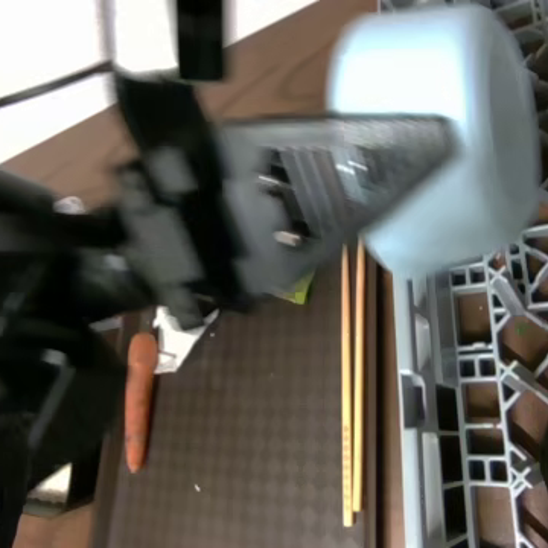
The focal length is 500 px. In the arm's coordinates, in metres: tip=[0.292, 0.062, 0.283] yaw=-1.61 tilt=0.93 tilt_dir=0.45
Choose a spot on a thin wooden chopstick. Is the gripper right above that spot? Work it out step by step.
Thin wooden chopstick: at (347, 350)
Going straight down, the gripper lands at: (523, 455)
Offset right in the picture ≈ -0.122 m
Offset up in the picture ≈ 0.080 m
Picture right, in the arm's axes = (cos(yaw), sin(yaw)) = (cos(-1.61), sin(-1.61)) = (-0.039, -0.999)
Picture up, in the arm's axes = (-sin(yaw), cos(yaw)) = (0.999, -0.039)
Move = offset right × picture right + offset up × picture up = -0.122 × (-0.039, -0.999) + 0.080 × (0.999, -0.039) = (0.085, 0.119) m
Goal = tip + move = (0.292, 0.062) + (0.085, 0.119) = (0.377, 0.181) m
Distance to move = √(0.085² + 0.119²) = 0.146 m
Lined up (within 0.02 m)? 0.146 ≥ 0.02, so no
